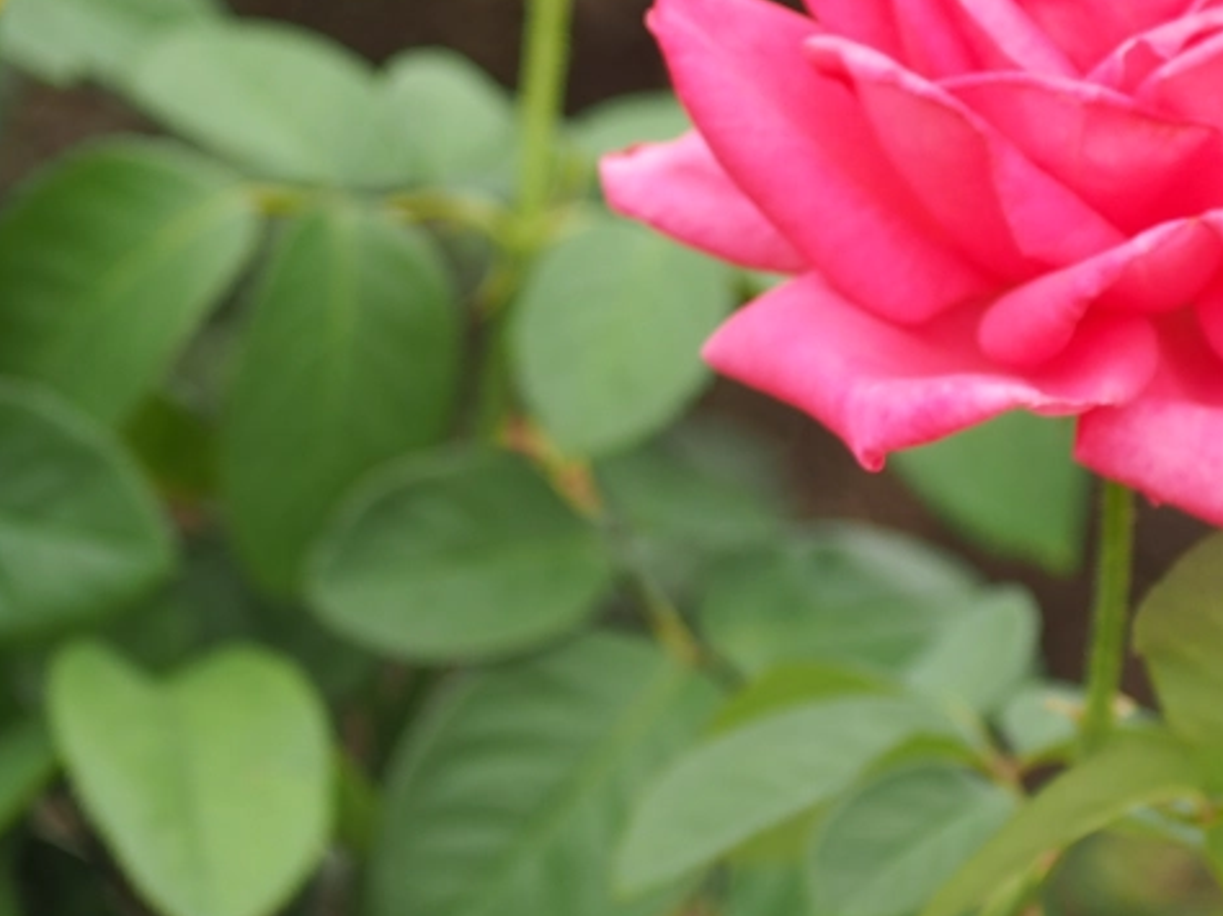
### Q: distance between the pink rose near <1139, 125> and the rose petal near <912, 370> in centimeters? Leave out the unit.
3.4

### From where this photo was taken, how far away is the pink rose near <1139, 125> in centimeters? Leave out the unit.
44.5

